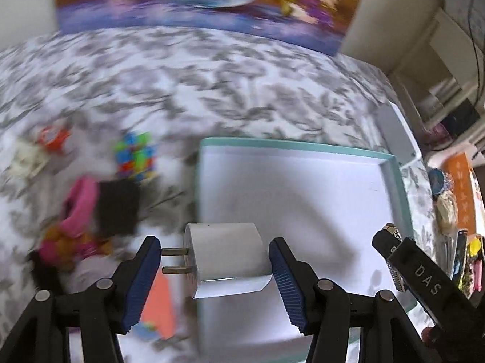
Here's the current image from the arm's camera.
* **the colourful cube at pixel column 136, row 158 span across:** 3.7 centimetres.
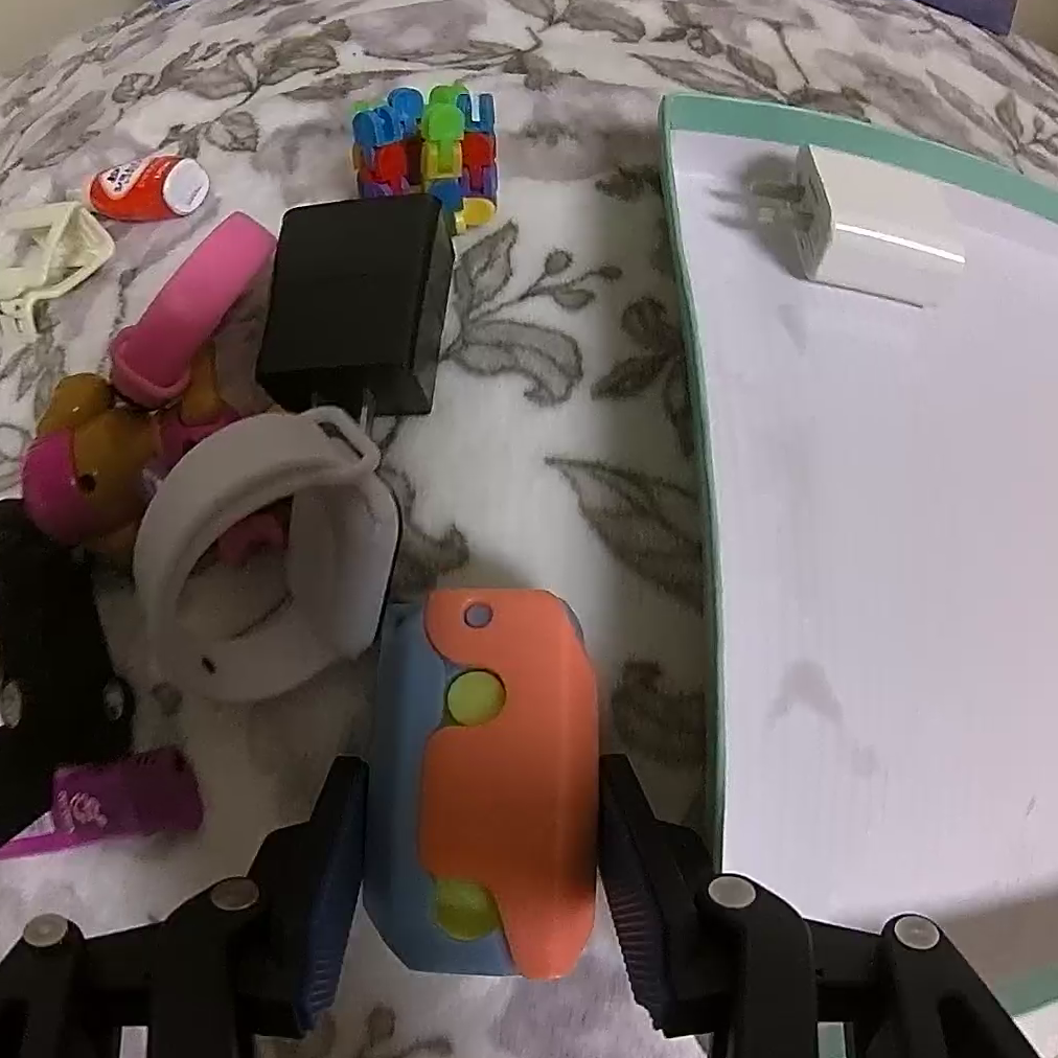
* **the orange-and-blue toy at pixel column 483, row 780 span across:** 3.9 centimetres.
